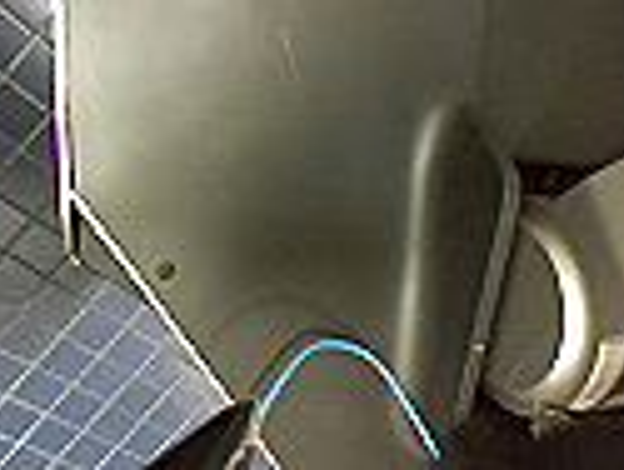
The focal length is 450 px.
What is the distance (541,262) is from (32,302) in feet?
1.762

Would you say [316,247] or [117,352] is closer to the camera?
[316,247]

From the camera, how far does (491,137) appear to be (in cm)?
25.1

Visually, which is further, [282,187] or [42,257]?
[42,257]

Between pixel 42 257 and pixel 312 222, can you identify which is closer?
pixel 312 222

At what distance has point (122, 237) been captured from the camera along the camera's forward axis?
0.751ft

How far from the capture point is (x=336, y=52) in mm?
243

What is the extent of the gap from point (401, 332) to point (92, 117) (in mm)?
209

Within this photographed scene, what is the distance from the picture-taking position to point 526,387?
24.0cm

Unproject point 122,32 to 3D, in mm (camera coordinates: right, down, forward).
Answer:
(-89, -95, 213)

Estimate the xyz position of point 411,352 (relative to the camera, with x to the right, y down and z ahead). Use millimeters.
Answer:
(63, 75, 281)

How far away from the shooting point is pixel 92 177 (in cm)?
22.0

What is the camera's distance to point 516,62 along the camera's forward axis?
12.40 inches

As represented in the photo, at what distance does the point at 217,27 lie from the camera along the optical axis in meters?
0.224

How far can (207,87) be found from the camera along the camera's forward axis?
8.97 inches

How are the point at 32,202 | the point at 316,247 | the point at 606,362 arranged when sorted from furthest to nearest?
the point at 32,202 → the point at 316,247 → the point at 606,362

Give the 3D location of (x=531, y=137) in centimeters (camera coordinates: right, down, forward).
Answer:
(16.0, -7.1, 32.4)

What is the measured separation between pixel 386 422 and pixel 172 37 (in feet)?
0.855

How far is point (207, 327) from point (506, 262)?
171 millimetres

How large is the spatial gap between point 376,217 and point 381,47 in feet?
0.310

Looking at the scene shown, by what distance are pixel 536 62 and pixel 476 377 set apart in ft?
0.735

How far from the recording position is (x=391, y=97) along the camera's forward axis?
10.07 inches

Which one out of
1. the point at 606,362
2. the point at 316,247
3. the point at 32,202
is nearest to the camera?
the point at 606,362
